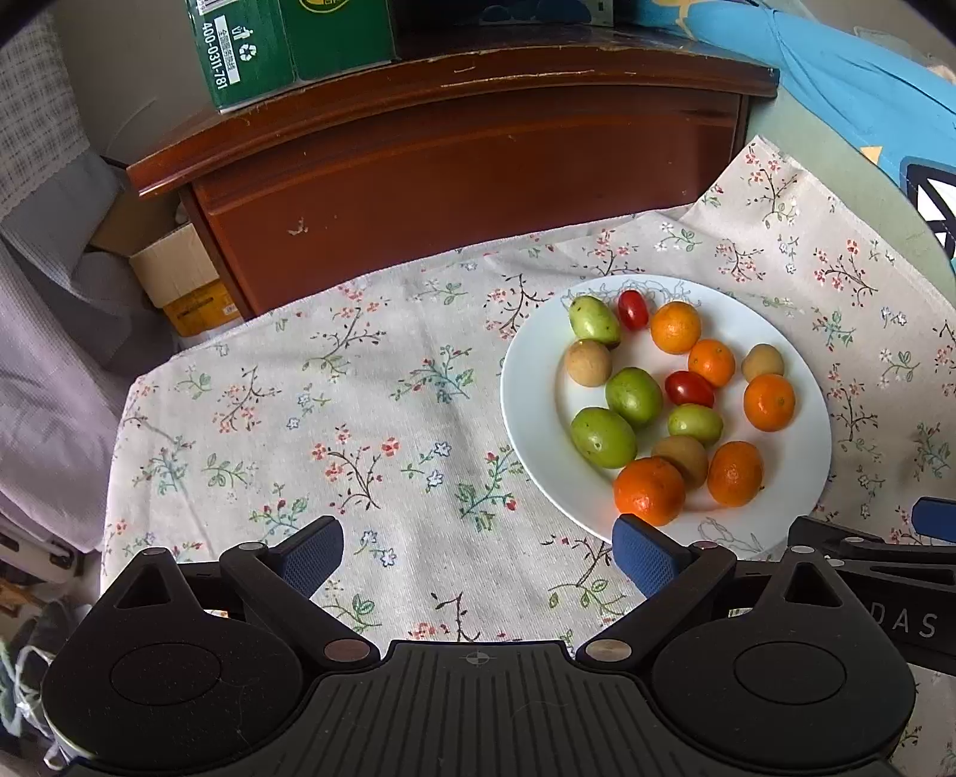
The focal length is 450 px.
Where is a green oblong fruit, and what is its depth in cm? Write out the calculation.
Location: (602, 435)
Opposite edges: (584, 457), (623, 418)
Size in pixels = √((623 - 584)² + (457 - 418)²) = 55 px
Physical size ≈ 2.7 cm
Depth = focal length · physical size / size in pixels = 450 · 2.7 / 55 = 22.1 cm
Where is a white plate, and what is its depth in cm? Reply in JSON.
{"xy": [542, 400], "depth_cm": 24.1}
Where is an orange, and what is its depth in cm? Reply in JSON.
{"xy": [649, 486], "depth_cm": 17.9}
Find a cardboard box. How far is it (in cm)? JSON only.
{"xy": [237, 79], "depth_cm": 17.4}
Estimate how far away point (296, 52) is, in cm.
17.2
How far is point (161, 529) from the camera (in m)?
0.225
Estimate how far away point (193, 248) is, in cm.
35.9
